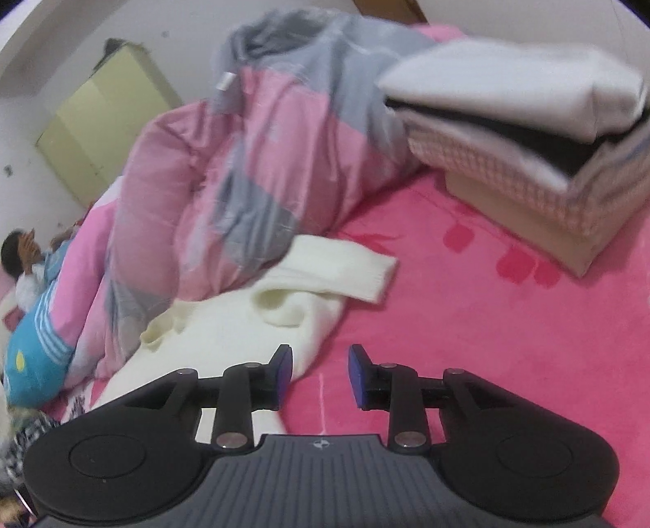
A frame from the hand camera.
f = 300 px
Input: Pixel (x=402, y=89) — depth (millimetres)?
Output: About 298 millimetres from the camera.
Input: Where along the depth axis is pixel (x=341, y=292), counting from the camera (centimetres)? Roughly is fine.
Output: Maybe 34 centimetres.
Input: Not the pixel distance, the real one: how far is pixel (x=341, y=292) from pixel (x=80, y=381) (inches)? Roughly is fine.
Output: Estimated: 30 inches.
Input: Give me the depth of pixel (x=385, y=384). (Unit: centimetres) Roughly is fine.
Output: Maybe 9 centimetres.
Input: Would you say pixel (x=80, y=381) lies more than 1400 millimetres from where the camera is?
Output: No.
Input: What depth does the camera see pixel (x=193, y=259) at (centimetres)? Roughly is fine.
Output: Estimated at 48 centimetres.
